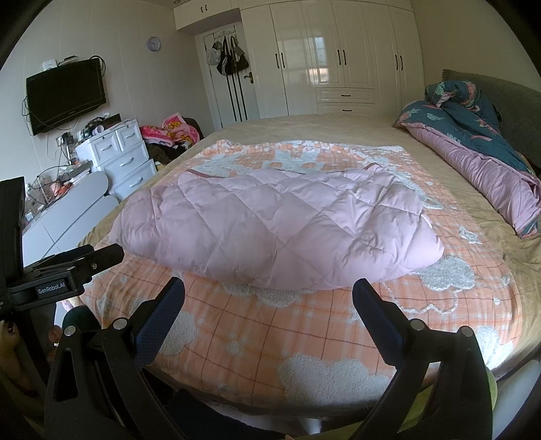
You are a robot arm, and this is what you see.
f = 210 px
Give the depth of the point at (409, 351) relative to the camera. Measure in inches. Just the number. 2.0
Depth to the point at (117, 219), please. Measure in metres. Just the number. 0.347
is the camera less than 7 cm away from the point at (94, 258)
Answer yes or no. No
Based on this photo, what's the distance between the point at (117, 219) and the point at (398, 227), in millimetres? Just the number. 497
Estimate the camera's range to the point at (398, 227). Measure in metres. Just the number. 0.236
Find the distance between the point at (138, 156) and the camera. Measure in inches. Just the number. 57.3
